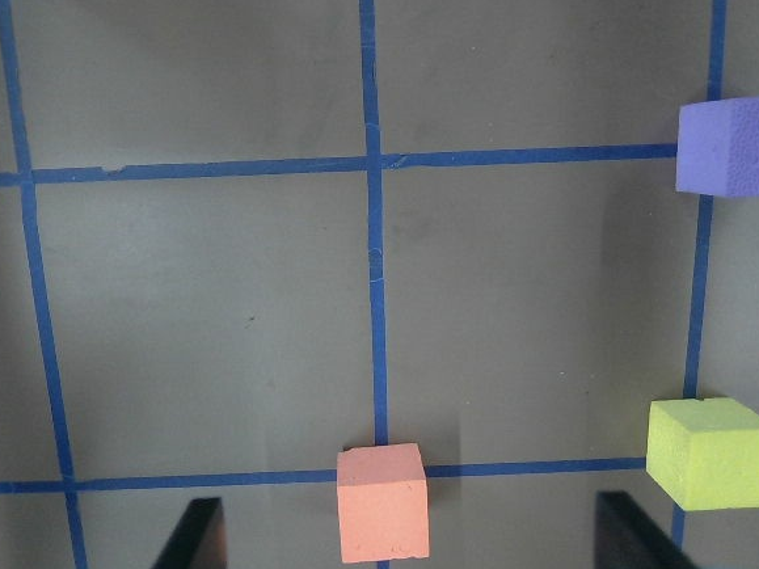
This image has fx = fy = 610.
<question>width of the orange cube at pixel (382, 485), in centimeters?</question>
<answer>It's about 6.0 cm across.</answer>
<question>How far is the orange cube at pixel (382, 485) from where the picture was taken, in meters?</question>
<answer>0.415 m or so.</answer>
